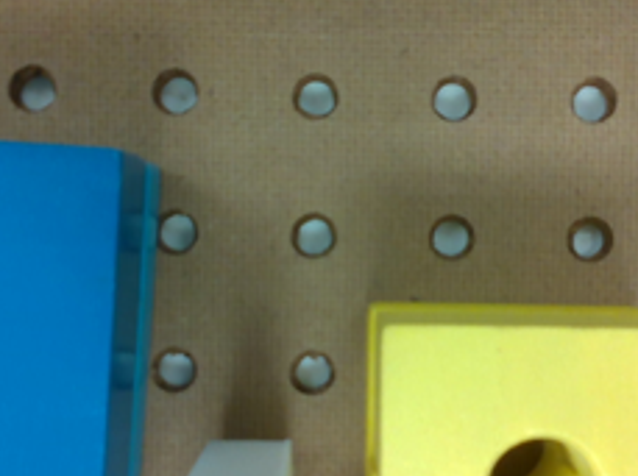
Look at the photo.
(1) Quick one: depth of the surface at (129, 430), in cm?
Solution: 14.1 centimetres.
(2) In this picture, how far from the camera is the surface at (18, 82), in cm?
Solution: 15.4 centimetres.
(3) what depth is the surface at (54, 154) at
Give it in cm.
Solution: 12.4 centimetres.
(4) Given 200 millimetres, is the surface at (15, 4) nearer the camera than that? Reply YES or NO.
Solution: YES.
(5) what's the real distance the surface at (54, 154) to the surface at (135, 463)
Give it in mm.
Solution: 56 millimetres.
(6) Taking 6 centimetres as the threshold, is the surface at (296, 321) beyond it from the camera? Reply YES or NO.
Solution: YES.
